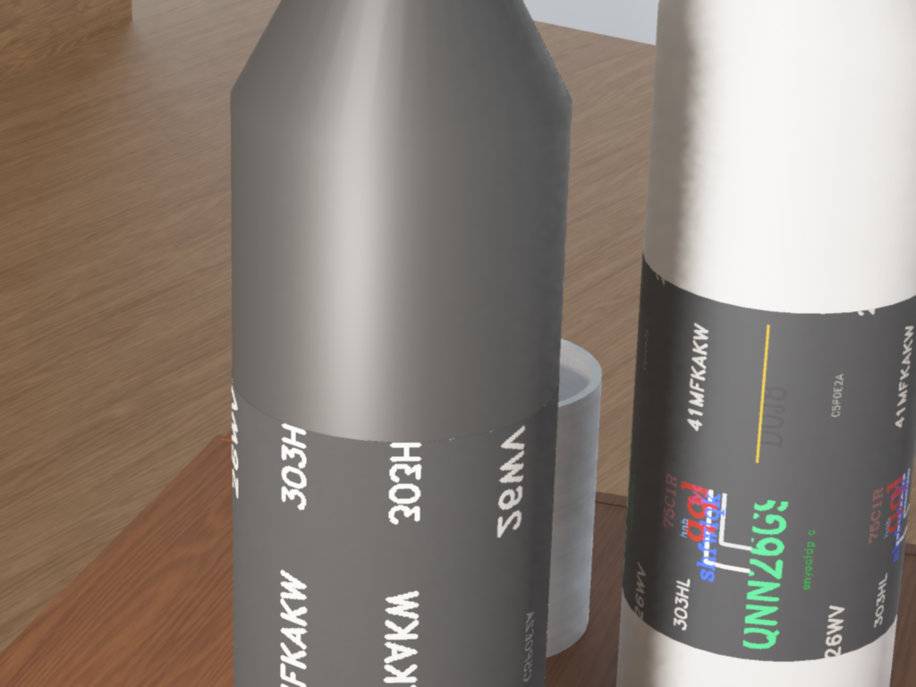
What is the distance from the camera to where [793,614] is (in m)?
0.770

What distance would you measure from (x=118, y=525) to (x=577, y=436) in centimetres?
275.0

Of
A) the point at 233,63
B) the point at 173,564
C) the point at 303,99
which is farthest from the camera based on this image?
the point at 233,63

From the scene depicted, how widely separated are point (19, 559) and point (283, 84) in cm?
287.2

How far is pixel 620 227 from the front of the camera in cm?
468.1

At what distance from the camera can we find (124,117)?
5195 millimetres

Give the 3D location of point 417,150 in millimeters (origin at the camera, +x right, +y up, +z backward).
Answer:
(-10, 47, -614)

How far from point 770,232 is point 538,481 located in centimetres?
10.9

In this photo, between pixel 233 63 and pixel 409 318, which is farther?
pixel 233 63

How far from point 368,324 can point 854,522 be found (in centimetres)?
20.2

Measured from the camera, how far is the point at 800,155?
0.714 metres

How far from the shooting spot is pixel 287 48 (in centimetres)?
62.8

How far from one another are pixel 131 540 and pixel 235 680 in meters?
0.223

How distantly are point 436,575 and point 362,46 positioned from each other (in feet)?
0.461

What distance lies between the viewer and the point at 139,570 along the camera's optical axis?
0.903 metres

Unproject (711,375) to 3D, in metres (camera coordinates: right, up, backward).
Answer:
(0.075, -0.009, -0.748)

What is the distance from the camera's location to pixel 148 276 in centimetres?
438.7

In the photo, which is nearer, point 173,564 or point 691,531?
point 691,531

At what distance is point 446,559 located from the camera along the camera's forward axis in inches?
25.96

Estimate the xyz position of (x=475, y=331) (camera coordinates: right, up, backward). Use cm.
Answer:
(0.4, 0.3, -63.7)

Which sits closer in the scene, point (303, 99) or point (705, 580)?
point (303, 99)

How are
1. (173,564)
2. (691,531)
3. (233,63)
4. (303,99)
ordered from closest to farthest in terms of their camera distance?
(303,99) → (691,531) → (173,564) → (233,63)

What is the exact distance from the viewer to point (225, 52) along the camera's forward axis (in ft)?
18.519
